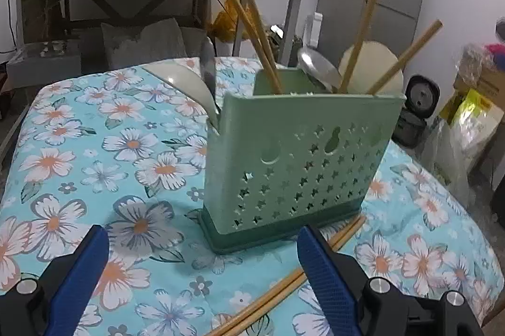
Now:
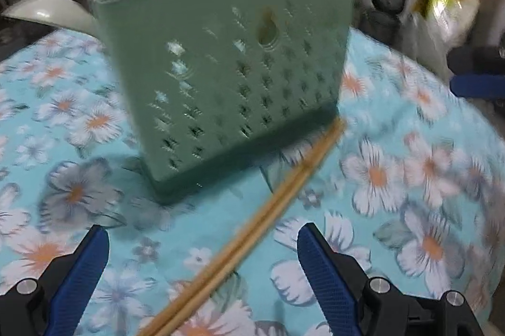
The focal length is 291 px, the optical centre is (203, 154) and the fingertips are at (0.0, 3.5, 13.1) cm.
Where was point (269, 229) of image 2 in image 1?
[296, 288]
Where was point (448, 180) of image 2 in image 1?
[436, 276]
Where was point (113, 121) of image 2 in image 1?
[180, 173]
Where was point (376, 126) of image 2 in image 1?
[388, 225]
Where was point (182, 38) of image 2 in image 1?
[277, 137]
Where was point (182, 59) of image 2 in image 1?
[272, 151]
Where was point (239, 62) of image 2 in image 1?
[307, 161]
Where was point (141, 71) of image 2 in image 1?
[242, 153]
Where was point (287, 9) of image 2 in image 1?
[350, 129]
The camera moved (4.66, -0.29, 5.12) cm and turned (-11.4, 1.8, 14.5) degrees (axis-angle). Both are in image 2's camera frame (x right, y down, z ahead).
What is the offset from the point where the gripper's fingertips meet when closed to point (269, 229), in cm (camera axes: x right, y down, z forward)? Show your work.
Same point in image 1: (296, 288)
Lens distortion: too large to triangulate
Estimated depth ≈ 17.8 cm
Right of the camera ≈ 4.2 cm
Down from the camera ≈ 4.8 cm
Offset = (right, down, depth) − fingertips = (4.2, 4.8, 17.8) − (0.0, 3.5, 13.1) = (4.2, 1.3, 4.7) cm
Between the fingers? no
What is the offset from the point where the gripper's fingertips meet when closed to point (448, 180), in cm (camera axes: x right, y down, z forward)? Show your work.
Same point in image 1: (436, 276)
Lens distortion: too large to triangulate
Estimated depth ≈ 18.4 cm
Right of the camera ≈ 21.1 cm
Down from the camera ≈ 2.3 cm
Offset = (right, down, depth) − fingertips = (21.1, 2.3, 18.4) − (0.0, 3.5, 13.1) = (21.1, -1.2, 5.3) cm
Between the fingers? no
